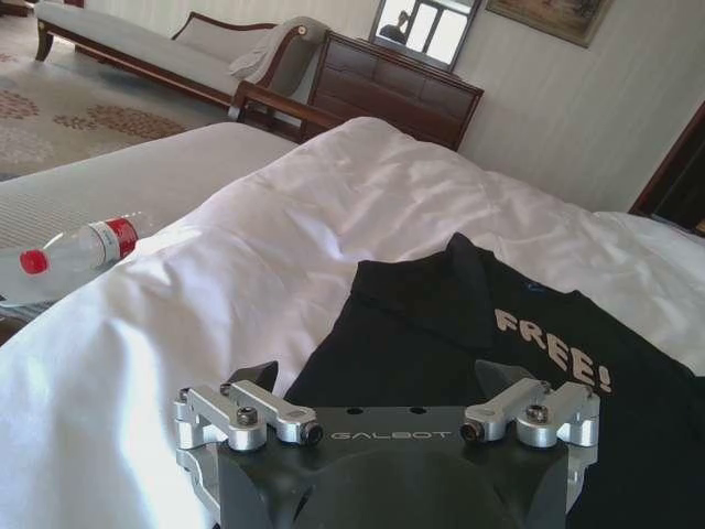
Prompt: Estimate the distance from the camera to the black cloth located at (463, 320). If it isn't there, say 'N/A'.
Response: Somewhere near 51.7 cm.

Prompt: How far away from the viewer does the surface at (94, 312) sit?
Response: Somewhere near 31.0 cm.

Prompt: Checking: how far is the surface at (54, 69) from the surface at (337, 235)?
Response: About 342.5 cm.

